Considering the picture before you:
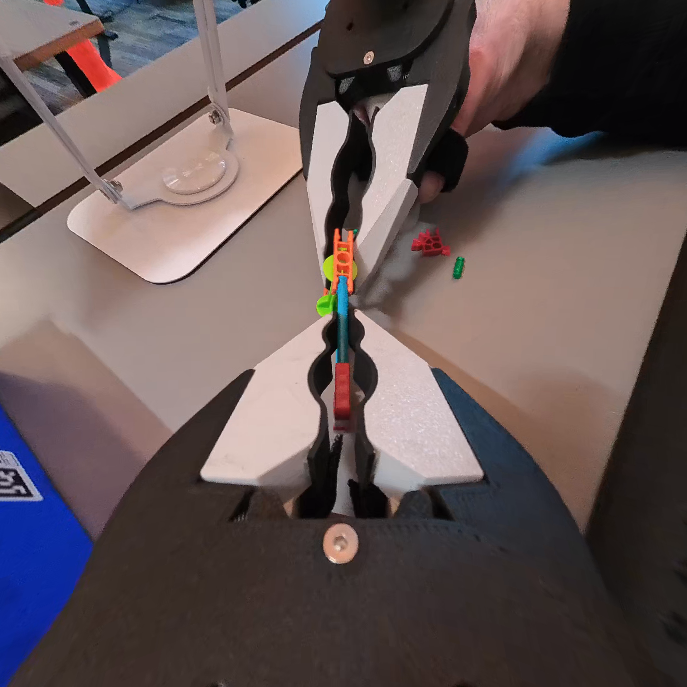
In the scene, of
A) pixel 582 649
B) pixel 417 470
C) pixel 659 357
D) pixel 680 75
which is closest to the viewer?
pixel 582 649

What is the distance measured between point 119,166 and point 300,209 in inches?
8.86

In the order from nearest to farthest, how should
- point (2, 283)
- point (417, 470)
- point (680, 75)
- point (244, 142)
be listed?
point (417, 470) < point (680, 75) < point (2, 283) < point (244, 142)

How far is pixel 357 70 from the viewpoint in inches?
5.77

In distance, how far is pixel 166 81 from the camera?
39.8cm

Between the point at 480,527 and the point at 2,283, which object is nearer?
the point at 480,527

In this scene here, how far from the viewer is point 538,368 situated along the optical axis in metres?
0.182

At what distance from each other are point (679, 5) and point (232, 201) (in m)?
0.327

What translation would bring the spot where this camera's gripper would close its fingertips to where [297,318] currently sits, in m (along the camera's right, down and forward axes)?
(-0.034, -0.003, 0.060)

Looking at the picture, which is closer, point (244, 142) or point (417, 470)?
point (417, 470)

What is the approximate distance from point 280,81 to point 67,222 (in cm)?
30.3

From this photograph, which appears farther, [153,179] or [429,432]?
[153,179]

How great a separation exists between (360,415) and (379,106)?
175 millimetres

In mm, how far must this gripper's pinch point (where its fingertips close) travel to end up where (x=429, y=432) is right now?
90

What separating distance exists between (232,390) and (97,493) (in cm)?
15.7

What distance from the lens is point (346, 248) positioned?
0.152 metres

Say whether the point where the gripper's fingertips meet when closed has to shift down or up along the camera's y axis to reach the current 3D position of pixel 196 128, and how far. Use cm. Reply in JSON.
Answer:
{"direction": "up", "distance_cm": 23.1}

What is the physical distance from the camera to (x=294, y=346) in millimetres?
106

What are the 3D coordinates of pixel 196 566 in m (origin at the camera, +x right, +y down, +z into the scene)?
(-0.024, 0.036, 0.046)

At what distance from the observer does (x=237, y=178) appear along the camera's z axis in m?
0.285

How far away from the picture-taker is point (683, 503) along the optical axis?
13.0 cm

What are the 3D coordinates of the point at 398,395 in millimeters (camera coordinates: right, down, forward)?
(16, 15, 84)

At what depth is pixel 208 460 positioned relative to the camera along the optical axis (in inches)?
2.63

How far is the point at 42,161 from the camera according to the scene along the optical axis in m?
0.335

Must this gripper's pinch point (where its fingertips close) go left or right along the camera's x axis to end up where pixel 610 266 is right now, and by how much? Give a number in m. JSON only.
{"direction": "right", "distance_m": 0.194}

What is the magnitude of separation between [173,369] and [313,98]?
0.632 ft

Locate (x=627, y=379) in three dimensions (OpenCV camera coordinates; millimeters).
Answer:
(172, 22, 174)
